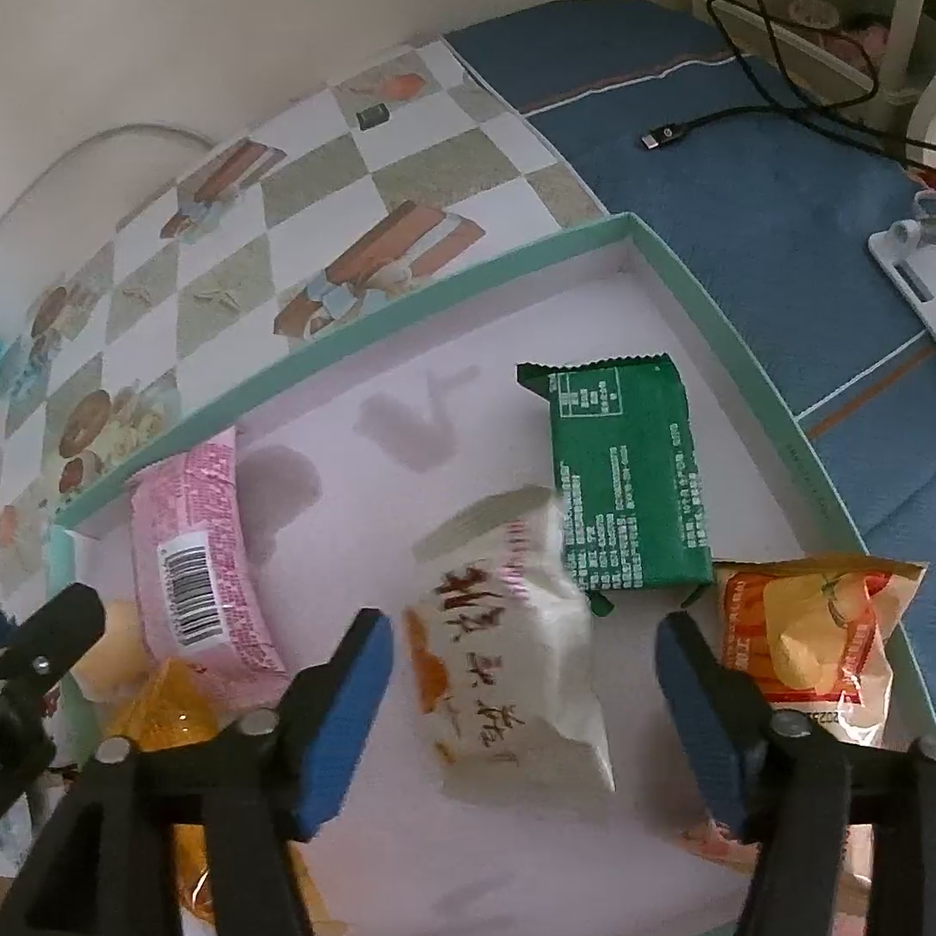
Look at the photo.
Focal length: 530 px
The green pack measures 4 centimetres across.
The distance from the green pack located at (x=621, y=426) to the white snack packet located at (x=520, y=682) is 8 centimetres.
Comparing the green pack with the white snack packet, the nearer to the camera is the white snack packet.
